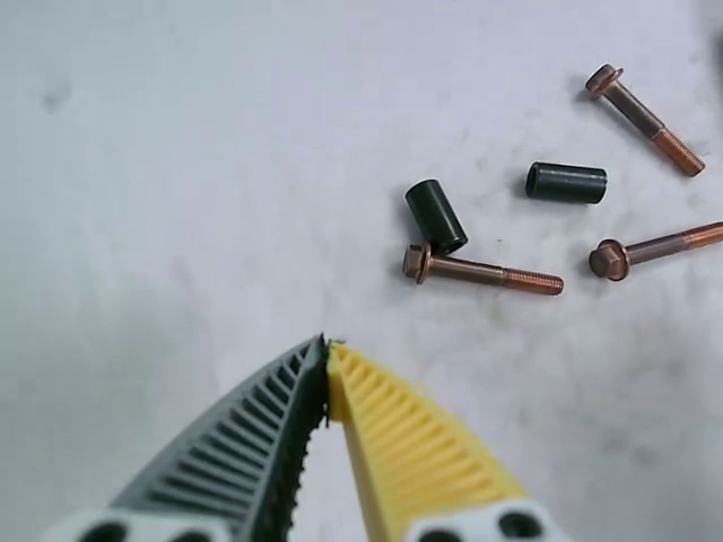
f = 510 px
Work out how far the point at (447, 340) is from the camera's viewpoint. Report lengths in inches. I'd say 9.0 in.
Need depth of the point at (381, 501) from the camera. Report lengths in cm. It's 8.5 cm away.
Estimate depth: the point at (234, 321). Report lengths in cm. 22.9 cm or so.
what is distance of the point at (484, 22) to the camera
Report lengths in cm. Its depth is about 29.3 cm.
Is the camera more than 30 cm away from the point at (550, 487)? no
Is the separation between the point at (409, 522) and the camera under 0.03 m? no
